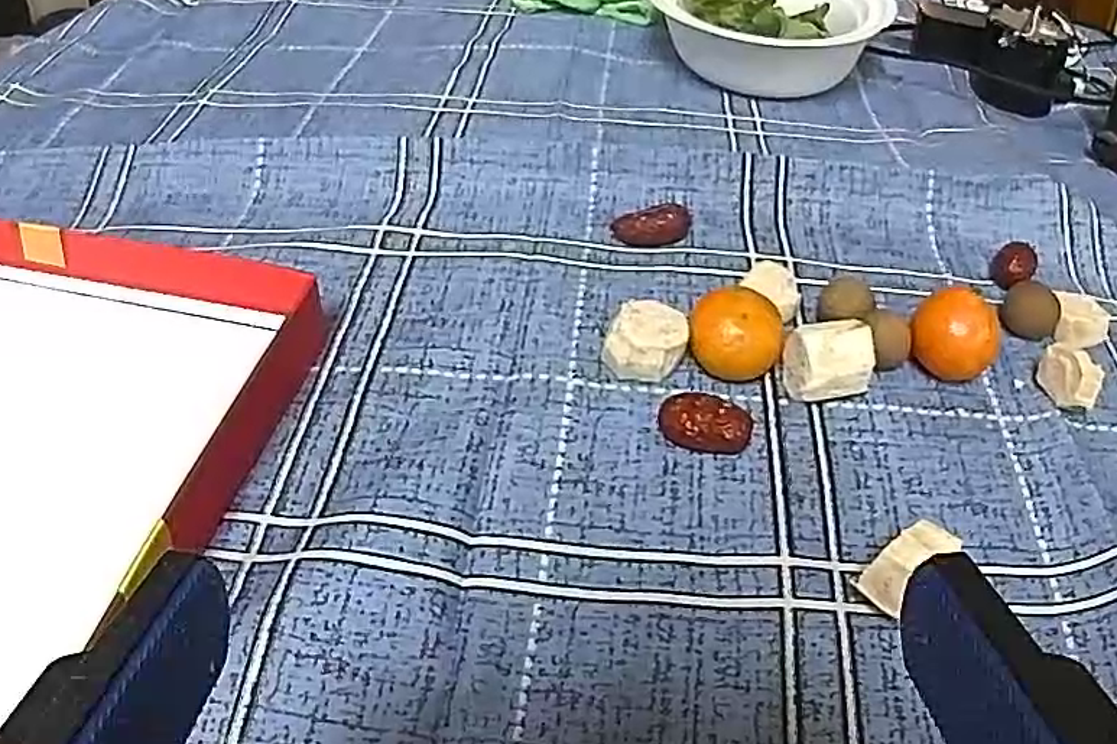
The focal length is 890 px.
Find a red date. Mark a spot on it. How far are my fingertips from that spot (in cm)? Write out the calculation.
Where the fingertips would meet: at (547, 552), depth ~ 13.1 cm
Red date: at (701, 425), depth ~ 27.2 cm
Ahead = object depth - fingertip depth = 27.2 - 13.1 = 14.1 cm
Right of the fingertips ~ 4.7 cm
Down from the fingertips ~ -0.2 cm
Distance = sqrt(ahead**2 + right**2 + down**2) = sqrt(14.1**2 + 4.7**2 + (-0.2)**2) = 14.9 cm
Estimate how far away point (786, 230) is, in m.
0.382
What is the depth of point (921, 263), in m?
0.364
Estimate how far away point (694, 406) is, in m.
0.275
